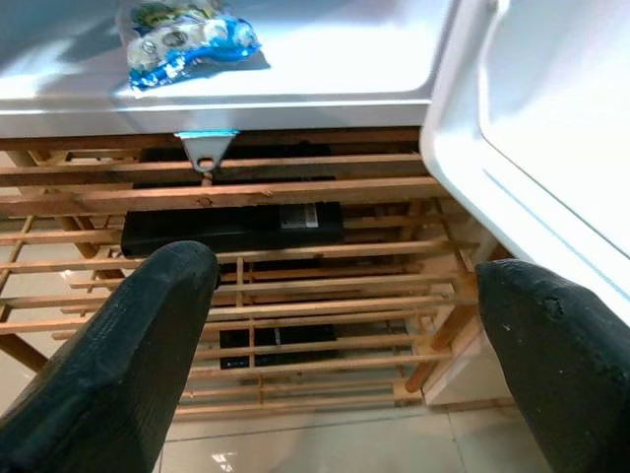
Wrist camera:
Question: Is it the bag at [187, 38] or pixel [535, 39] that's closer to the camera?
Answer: Pixel [535, 39].

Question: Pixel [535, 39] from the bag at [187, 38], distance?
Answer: 23.8 cm.

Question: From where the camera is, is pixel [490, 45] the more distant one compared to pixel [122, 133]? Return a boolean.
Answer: False

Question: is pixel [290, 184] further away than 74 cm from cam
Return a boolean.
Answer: False

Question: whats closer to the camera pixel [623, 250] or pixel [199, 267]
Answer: Pixel [199, 267].

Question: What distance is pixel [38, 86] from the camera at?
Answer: 30.8 cm.

